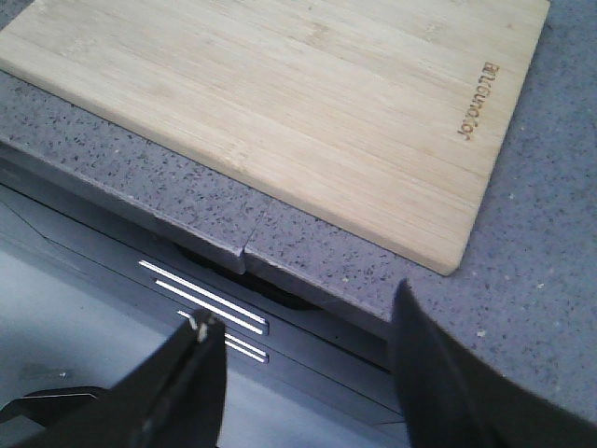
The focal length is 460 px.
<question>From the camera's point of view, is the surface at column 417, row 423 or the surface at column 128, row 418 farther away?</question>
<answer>surface at column 417, row 423</answer>
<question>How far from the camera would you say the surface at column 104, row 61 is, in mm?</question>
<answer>306</answer>
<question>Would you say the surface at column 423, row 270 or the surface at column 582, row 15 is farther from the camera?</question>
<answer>surface at column 582, row 15</answer>
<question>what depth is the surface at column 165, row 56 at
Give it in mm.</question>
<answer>309</answer>
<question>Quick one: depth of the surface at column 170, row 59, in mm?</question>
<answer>308</answer>
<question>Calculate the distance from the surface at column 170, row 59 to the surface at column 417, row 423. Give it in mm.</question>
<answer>280</answer>
